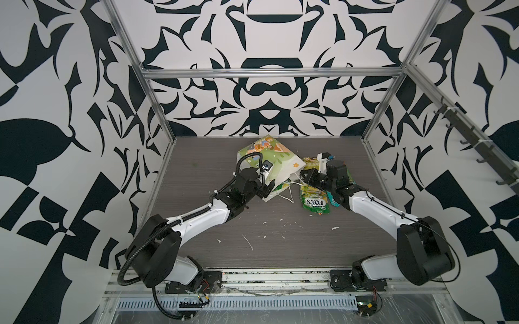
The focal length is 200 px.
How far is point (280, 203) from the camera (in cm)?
96.4
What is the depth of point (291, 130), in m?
1.251
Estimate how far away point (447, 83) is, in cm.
74.0
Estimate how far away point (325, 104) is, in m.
1.116
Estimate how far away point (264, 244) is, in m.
0.849
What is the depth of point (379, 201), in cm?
56.6
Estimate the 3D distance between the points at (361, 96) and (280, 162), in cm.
56.1
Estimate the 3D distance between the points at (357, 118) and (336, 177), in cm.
65.4
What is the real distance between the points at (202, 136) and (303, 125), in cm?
61.9
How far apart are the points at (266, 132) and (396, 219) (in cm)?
88.0
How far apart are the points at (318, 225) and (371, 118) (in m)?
0.699
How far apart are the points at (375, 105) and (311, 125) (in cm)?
35.0
